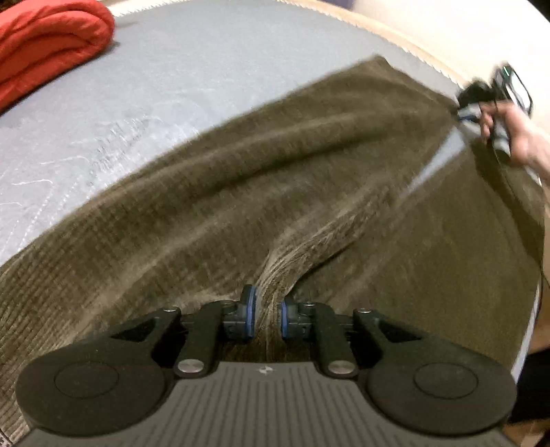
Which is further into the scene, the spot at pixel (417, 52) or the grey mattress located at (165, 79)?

My answer is the spot at pixel (417, 52).

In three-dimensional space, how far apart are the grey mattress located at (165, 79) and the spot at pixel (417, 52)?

I'd say 836 millimeters.

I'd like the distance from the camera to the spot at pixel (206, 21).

Somewhere near 567 millimeters.

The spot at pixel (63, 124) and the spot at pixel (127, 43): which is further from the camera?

Farther: the spot at pixel (127, 43)

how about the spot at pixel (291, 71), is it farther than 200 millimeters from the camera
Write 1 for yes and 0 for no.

1

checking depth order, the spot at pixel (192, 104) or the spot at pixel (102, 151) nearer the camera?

The spot at pixel (102, 151) is closer.

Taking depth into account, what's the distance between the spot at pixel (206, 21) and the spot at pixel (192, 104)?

It comes to 529 millimeters.

